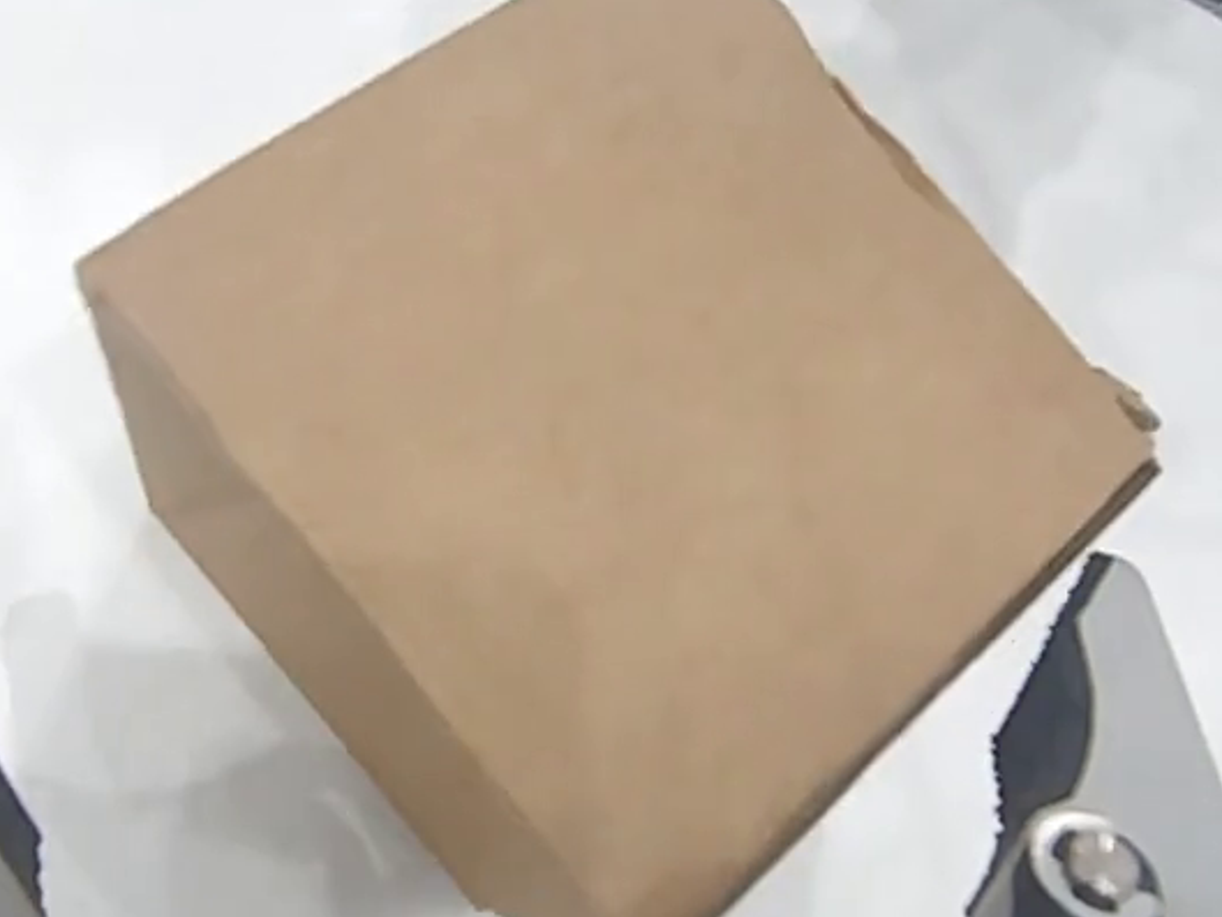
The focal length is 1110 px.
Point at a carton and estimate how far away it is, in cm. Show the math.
Pixel: (615, 451)
Opposite edges: (319, 112), (890, 742)
Apparent size = sqrt((890 - 319)^2 + (742 - 112)^2) = 850 px
Physical size ≈ 8.0 cm
Depth = focal length * physical size / apparent size = 1110 * 8.0 / 850 = 10.4 cm
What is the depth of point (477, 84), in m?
0.111
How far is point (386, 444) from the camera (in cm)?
9.8
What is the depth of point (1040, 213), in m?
0.226
